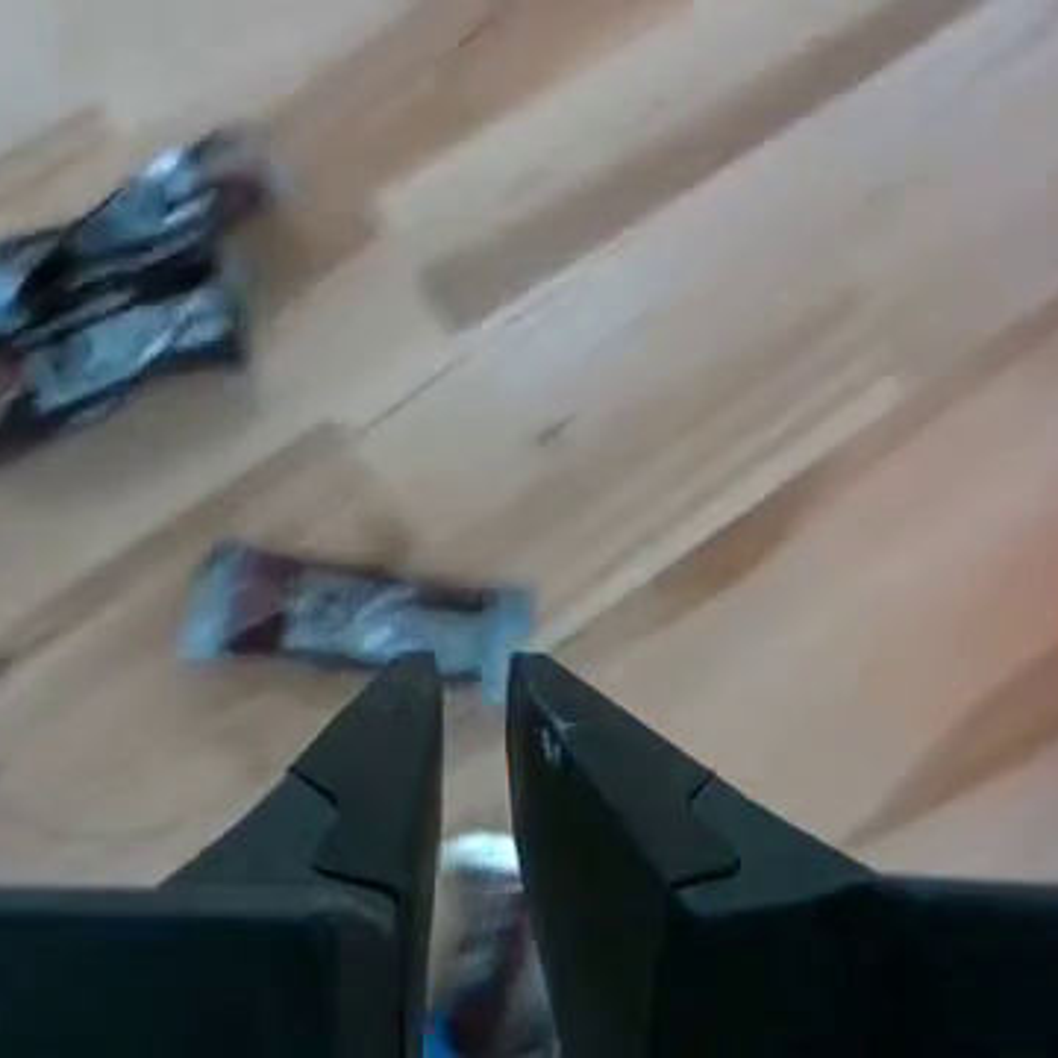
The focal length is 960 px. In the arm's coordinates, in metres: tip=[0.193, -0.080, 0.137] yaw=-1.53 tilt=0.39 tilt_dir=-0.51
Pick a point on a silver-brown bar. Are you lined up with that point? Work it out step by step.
Silver-brown bar: pixel (342, 612)
Going straight down, the gripper lands at: (321, 600)
Gap right in the picture ~ 0.005 m
Gap up in the picture ~ -0.003 m
Picture right, in the arm's axes = (cos(yaw), sin(yaw)) = (cos(-1.53), sin(-1.53)) = (0.041, -0.999)
Picture up, in the arm's axes = (-sin(yaw), cos(yaw)) = (0.999, 0.041)
Move = gap right * picture right + gap up * picture up = 0.005 * (0.041, -0.999) + (-0.003) * (0.999, 0.041) = (-0.003, -0.005) m
Target = tip + move = (0.193, -0.080) + (-0.003, -0.005) = (0.190, -0.085) m
Distance to move = sqrt((-0.003)**2 + (-0.005)**2) = 0.006 m
Lined up (within 0.02 m)? 0.006 < 0.02, so yes
